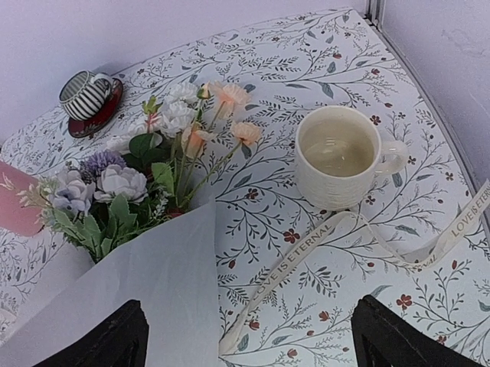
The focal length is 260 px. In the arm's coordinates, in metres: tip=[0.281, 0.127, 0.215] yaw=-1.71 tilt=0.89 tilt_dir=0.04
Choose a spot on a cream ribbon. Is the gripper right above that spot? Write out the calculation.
Cream ribbon: pixel (434, 250)
Spot straight below the gripper: (289, 299)
Offset right in the picture: about 0.186 m
Offset up in the picture: about 0.034 m
Picture right, in the arm's axes = (cos(yaw), sin(yaw)) = (cos(-1.71), sin(-1.71)) = (-0.139, -0.990)
Picture up, in the arm's axes = (-sin(yaw), cos(yaw)) = (0.990, -0.139)
Move = offset right * picture right + offset up * picture up = 0.186 * (-0.139, -0.990) + 0.034 * (0.990, -0.139) = (0.008, -0.189) m
New position = tip + move = (0.281, 0.127) + (0.008, -0.189) = (0.289, -0.062) m
Length of the move = sqrt(0.008^2 + (-0.189)^2) = 0.189 m
Lined up (within 0.02 m)? 0.189 >= 0.02, so no
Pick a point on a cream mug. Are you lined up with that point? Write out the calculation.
Cream mug: pixel (341, 148)
Spot straight below the gripper: (289, 299)
Offset right in the picture: about 0.081 m
Offset up in the picture: about 0.174 m
Picture right, in the arm's axes = (cos(yaw), sin(yaw)) = (cos(-1.71), sin(-1.71)) = (-0.139, -0.990)
Picture up, in the arm's axes = (-sin(yaw), cos(yaw)) = (0.990, -0.139)
Move = offset right * picture right + offset up * picture up = 0.081 * (-0.139, -0.990) + 0.174 * (0.990, -0.139) = (0.161, -0.104) m
New position = tip + move = (0.281, 0.127) + (0.161, -0.104) = (0.442, 0.023) m
Length of the move = sqrt(0.161^2 + (-0.104)^2) = 0.192 m
Lined up (within 0.02 m)? 0.192 >= 0.02, so no
